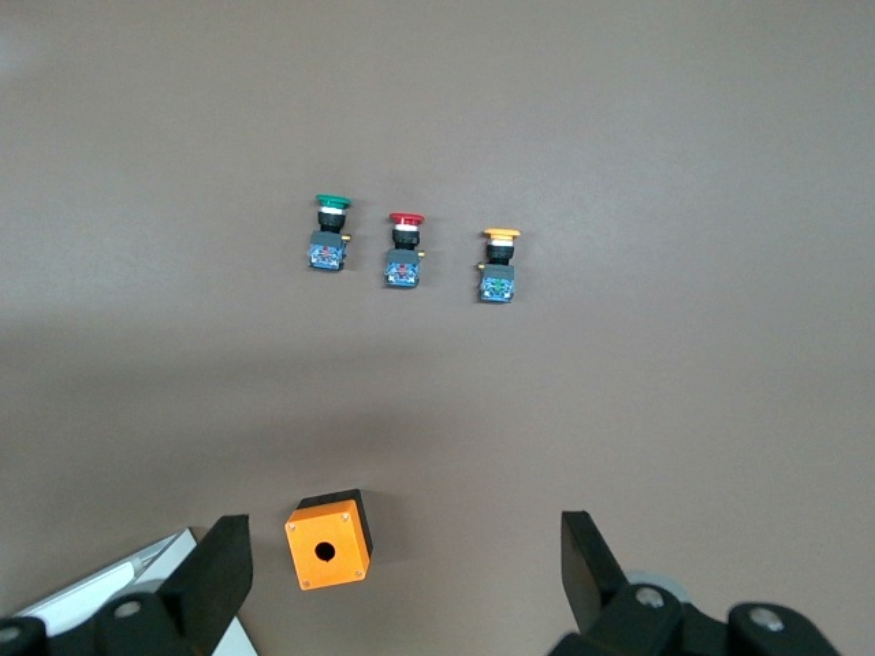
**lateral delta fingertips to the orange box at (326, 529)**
0.108 meters left.

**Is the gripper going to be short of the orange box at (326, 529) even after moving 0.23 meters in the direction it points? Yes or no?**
Yes.

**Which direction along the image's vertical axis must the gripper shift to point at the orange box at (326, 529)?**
Down.

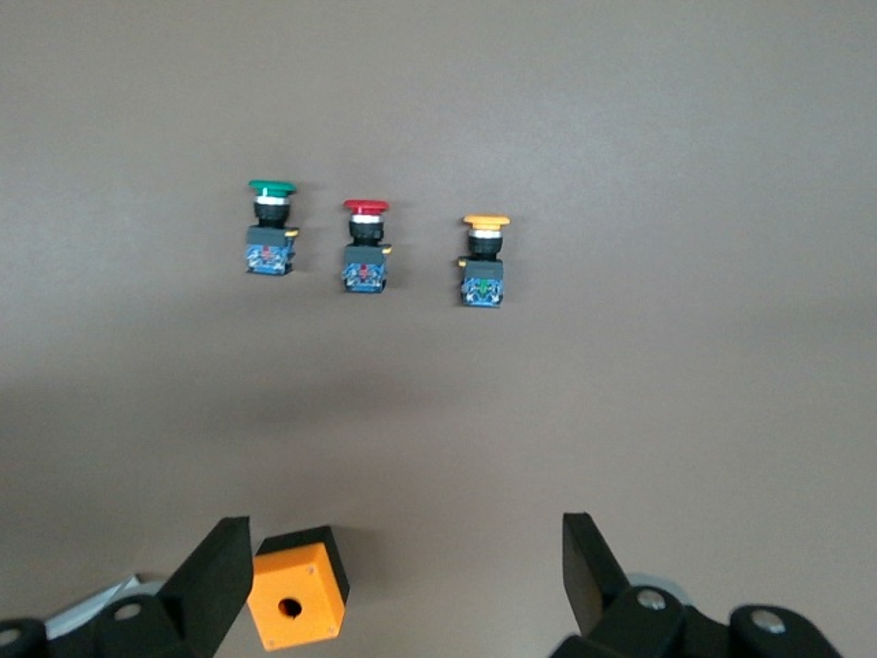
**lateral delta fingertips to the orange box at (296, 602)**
0.122 meters left.

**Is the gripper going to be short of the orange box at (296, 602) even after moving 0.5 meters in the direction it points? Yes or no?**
No.

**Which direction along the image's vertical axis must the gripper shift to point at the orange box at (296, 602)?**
Down.

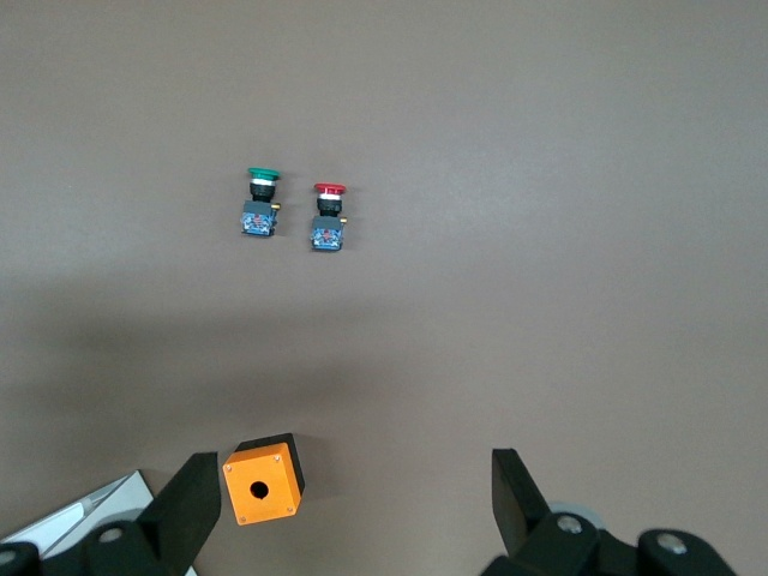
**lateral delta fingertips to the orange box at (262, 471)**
0.133 meters left.

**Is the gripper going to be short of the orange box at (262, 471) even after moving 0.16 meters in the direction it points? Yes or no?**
Yes.

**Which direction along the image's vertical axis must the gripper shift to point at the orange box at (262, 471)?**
Down.

